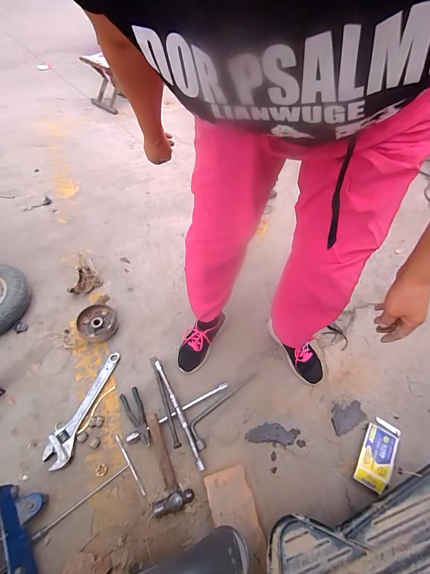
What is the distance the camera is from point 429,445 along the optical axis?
32.41 inches

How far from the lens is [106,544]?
0.705m

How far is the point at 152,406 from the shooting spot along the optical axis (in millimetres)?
881

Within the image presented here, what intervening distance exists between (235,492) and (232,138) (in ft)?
2.769

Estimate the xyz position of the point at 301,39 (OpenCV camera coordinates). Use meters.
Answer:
(0.050, -0.143, 0.160)

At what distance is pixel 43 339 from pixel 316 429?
970mm

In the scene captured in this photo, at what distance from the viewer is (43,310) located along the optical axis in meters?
1.068

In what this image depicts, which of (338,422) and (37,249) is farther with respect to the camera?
(37,249)

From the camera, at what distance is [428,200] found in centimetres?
140.1

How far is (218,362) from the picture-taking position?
96.4cm

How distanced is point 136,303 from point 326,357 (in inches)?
28.88

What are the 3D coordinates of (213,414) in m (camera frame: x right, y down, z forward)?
(-0.004, 0.402, 0.876)

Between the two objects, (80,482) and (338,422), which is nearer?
(80,482)

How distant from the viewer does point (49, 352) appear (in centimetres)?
98.0

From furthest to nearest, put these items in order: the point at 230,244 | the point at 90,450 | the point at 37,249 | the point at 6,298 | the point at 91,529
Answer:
the point at 37,249 → the point at 6,298 → the point at 90,450 → the point at 91,529 → the point at 230,244

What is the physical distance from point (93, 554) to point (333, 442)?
2.289 feet

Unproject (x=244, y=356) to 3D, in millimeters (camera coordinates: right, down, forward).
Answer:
(105, 245, 978)

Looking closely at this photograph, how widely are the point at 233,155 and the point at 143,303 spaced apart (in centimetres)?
73.8

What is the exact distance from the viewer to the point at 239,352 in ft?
3.229

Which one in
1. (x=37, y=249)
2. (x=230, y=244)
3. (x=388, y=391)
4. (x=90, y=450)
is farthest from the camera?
(x=37, y=249)

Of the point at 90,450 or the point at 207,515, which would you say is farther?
the point at 90,450

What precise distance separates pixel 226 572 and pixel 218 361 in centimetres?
54.5

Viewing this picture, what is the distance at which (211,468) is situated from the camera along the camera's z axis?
793 mm
